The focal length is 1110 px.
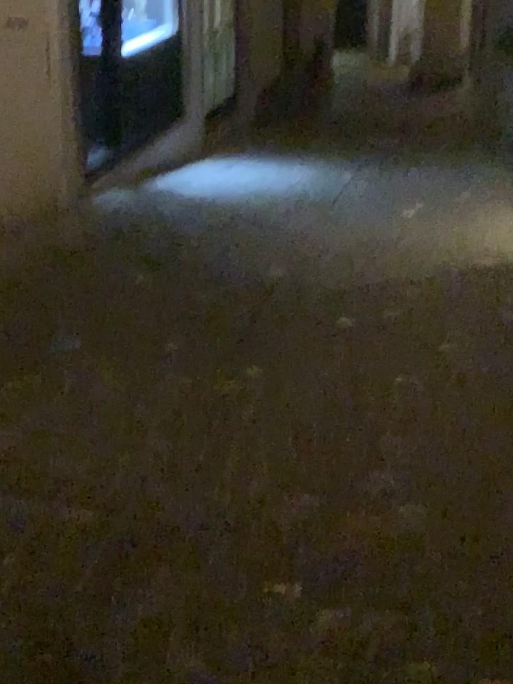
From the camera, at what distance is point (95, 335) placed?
4.19 m

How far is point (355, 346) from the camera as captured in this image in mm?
4299

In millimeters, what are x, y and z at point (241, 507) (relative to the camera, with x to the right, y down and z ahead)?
(-44, 470, 3195)

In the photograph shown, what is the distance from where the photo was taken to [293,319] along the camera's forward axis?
4.49m

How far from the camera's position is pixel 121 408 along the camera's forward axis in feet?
12.6

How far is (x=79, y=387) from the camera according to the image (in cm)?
395

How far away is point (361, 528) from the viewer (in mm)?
3079

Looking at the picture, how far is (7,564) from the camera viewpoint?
9.35 ft

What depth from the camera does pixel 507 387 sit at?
405 cm

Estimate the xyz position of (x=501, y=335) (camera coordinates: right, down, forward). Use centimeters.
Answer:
(98, -3, 441)

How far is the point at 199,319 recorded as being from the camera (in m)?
4.42

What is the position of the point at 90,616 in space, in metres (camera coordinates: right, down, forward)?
(-0.39, 0.65, 2.67)
